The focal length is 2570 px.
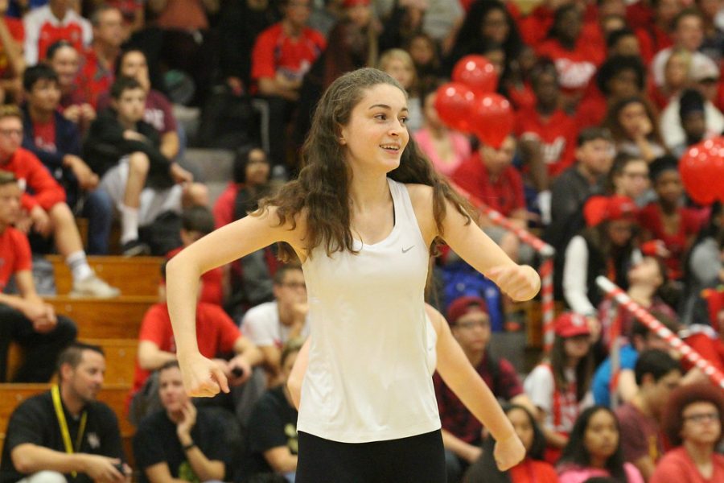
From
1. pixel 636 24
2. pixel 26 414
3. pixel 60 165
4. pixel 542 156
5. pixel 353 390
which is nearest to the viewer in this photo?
pixel 353 390

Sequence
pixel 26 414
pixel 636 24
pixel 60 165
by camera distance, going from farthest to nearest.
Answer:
pixel 636 24 → pixel 60 165 → pixel 26 414

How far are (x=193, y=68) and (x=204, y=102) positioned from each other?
0.28m

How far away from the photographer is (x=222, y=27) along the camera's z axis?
21078mm

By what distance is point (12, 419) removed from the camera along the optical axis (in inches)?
485

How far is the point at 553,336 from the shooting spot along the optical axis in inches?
598

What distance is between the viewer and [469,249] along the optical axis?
6.94 m

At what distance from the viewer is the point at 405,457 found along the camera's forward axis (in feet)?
21.9

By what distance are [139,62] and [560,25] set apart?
5.58 m

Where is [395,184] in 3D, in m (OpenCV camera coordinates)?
(0.09, -0.16, 7.03)

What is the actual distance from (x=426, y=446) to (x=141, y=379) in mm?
7144

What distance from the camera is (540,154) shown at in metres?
19.7

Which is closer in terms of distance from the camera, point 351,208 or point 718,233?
point 351,208

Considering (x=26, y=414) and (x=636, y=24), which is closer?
(x=26, y=414)

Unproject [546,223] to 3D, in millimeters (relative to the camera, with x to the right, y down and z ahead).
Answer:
(1360, -133, 18906)

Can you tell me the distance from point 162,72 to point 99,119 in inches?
132

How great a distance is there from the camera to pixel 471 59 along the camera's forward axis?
18281mm

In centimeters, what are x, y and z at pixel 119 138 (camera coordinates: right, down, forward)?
(-159, -67, 1684)

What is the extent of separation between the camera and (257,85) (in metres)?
20.6

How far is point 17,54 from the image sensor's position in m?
17.7

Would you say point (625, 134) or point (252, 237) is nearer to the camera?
point (252, 237)

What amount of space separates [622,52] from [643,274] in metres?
6.39

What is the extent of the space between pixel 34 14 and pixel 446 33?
5581 mm
